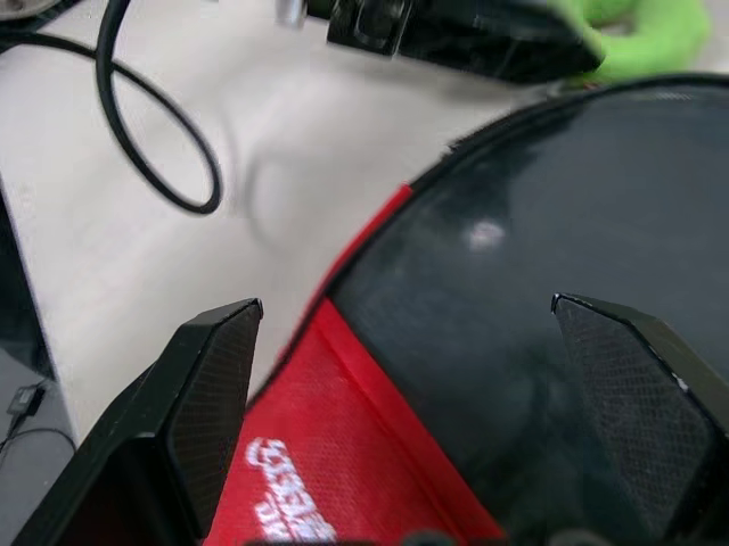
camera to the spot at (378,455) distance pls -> 13.3 cm
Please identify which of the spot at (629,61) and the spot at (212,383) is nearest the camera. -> the spot at (212,383)
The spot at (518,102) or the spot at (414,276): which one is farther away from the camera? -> the spot at (518,102)
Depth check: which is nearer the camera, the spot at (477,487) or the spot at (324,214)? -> the spot at (477,487)
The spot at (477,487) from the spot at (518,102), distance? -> 15.2 cm
